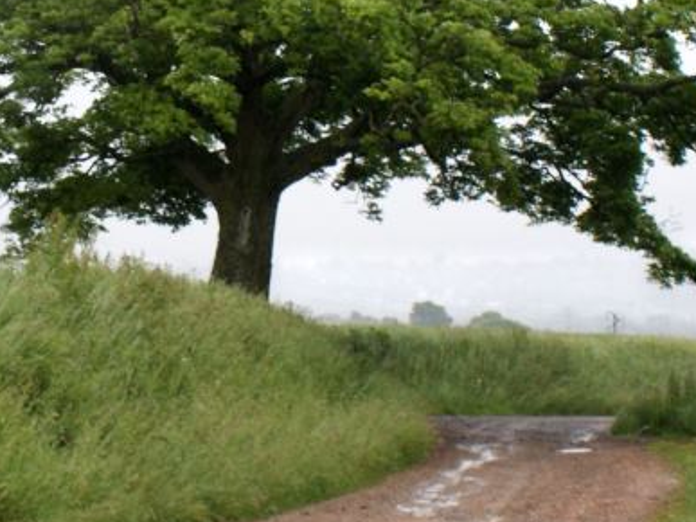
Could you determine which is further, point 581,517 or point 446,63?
point 446,63

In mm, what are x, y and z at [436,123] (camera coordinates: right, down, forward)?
(1261, -2001, 21935)

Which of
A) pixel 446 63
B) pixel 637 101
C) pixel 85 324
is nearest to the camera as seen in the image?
pixel 85 324

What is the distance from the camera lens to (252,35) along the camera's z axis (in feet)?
70.4

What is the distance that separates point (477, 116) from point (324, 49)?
2486mm

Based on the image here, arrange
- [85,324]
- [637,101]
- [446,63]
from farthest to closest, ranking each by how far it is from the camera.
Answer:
[637,101] → [446,63] → [85,324]

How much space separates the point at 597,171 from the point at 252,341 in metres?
10.9

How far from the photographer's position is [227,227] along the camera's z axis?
25320 millimetres

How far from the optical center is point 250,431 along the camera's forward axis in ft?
48.2

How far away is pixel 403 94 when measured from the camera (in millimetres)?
21794

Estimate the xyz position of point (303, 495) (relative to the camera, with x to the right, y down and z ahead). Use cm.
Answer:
(-43, 222, 1422)

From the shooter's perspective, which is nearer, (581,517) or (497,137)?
(581,517)

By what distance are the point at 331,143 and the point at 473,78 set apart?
3.60 m

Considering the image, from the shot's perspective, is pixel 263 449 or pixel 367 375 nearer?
pixel 263 449

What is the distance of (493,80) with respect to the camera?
2317 centimetres

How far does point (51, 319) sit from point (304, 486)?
9.52ft

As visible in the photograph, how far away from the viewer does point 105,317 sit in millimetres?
14663

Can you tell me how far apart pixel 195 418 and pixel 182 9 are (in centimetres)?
937

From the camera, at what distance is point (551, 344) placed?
32673 millimetres

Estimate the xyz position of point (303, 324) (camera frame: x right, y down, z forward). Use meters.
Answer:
(-0.66, 0.93, 21.82)

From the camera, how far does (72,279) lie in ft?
49.2

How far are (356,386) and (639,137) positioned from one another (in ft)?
28.3

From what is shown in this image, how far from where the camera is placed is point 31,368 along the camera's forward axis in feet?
41.1
